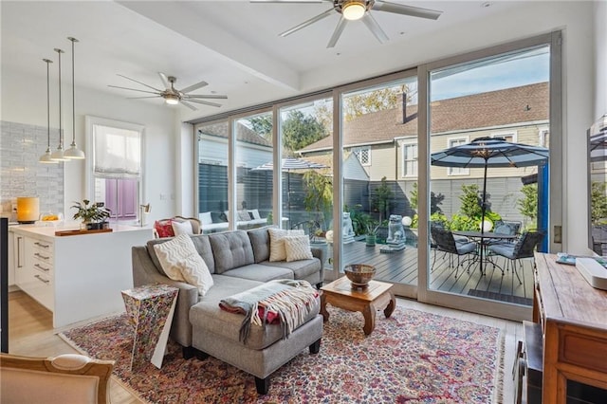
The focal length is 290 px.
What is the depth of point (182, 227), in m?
4.46
